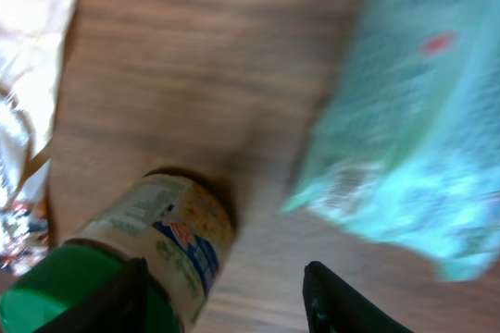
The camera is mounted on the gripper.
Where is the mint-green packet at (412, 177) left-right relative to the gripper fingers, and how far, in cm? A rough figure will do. 8 centimetres to the right
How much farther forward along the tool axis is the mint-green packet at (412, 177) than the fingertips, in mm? 41 millimetres
